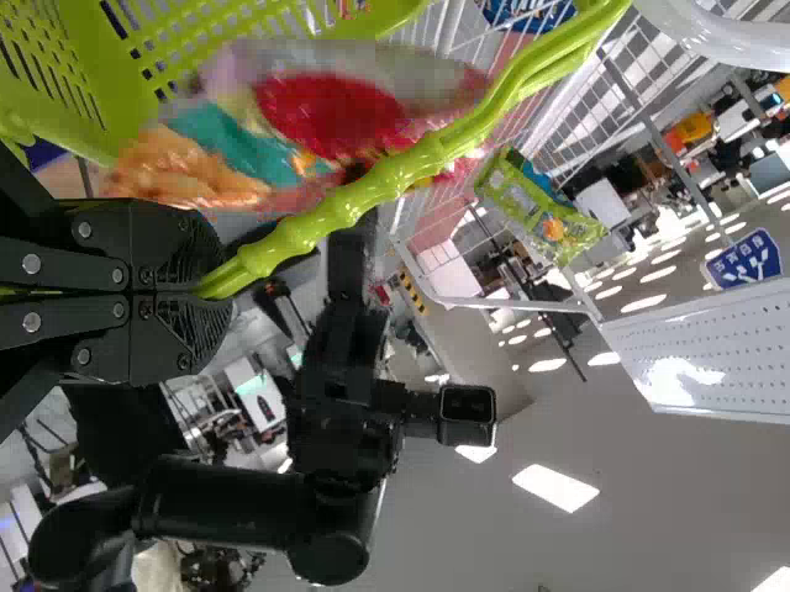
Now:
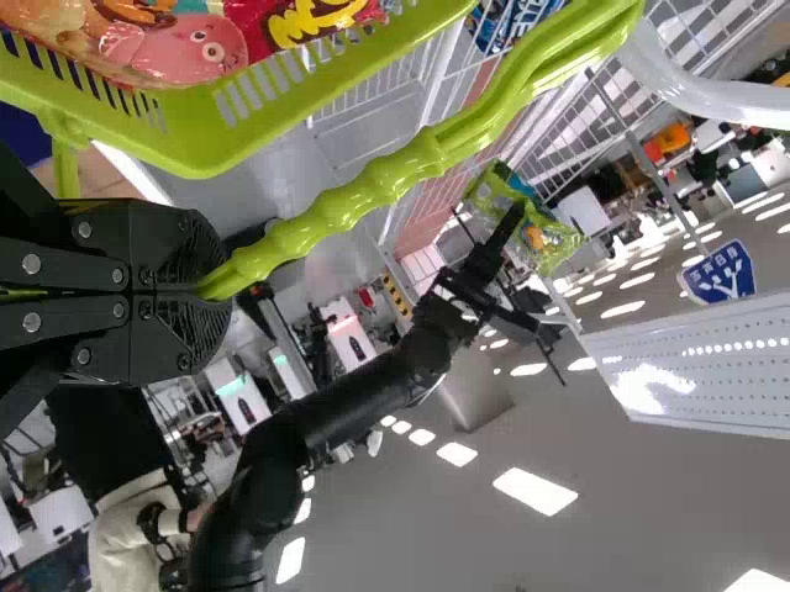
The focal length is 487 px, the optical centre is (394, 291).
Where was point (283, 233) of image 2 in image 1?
moved
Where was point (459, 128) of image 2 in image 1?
moved
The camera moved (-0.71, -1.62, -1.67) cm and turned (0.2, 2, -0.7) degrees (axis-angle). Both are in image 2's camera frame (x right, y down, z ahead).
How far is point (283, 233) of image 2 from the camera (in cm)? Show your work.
In image 1: it moved, so can't triangulate
Depth ≈ 17.5 cm
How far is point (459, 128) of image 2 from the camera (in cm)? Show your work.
In image 1: it moved, so can't triangulate
Depth ≈ 17.8 cm
